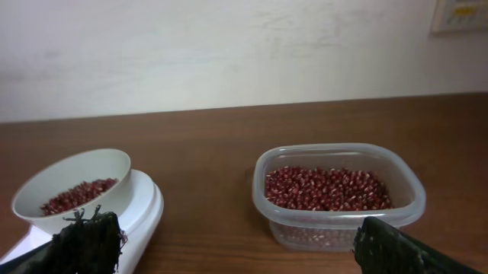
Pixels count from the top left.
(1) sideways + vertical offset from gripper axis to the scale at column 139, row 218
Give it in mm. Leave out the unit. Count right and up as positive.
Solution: -120, -135
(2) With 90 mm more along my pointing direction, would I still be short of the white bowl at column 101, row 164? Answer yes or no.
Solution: Yes.
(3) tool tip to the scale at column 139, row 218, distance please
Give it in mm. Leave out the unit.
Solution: 234
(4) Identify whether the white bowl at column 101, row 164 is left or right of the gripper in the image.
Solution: left
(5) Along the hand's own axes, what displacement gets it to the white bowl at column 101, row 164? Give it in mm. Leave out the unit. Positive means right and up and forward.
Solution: -193, -102, 216
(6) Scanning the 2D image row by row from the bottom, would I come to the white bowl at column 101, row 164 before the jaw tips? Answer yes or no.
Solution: No.
